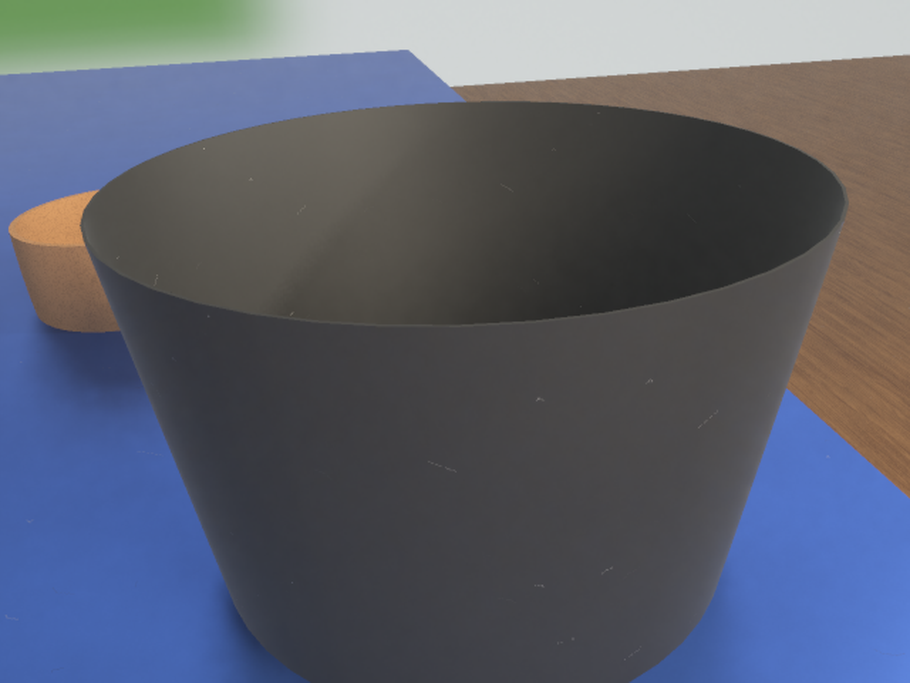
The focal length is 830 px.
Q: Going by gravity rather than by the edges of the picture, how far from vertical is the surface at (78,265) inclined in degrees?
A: 1
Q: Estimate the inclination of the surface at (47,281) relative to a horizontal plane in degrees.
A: 88
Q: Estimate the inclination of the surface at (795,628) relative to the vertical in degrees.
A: 90
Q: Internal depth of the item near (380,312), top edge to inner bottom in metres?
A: 0.144
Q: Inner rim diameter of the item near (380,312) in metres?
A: 0.246
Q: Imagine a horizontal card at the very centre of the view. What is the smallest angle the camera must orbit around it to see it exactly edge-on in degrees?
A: 27
